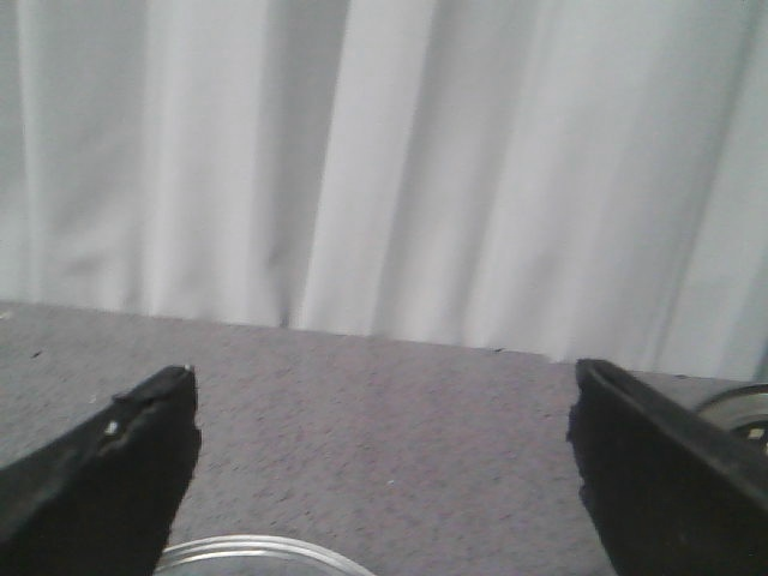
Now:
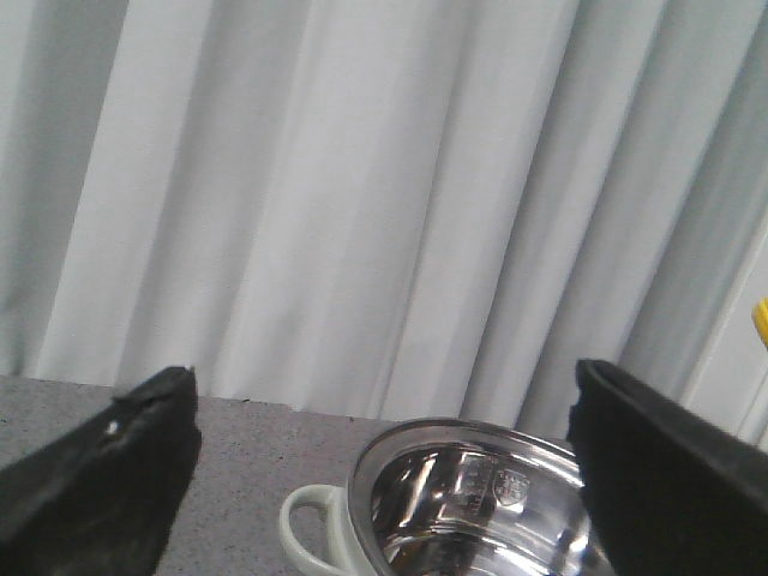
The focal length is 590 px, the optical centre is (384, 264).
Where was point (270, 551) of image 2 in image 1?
[554, 523]
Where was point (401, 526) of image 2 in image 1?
hidden
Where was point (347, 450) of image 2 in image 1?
hidden
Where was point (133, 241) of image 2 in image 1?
[377, 189]
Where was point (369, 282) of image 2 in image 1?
[641, 213]
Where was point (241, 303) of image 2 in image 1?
[488, 246]
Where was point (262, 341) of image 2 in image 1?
[513, 287]
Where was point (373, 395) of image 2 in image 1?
[648, 345]
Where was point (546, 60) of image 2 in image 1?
out of view
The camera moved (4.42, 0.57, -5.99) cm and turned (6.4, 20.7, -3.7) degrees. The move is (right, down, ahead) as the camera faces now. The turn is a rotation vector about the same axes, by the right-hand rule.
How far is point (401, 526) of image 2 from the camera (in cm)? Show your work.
In image 1: hidden, so can't triangulate
Estimated depth ≈ 41.3 cm
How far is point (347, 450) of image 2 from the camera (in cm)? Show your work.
In image 1: hidden, so can't triangulate
Estimated depth ≈ 63.8 cm
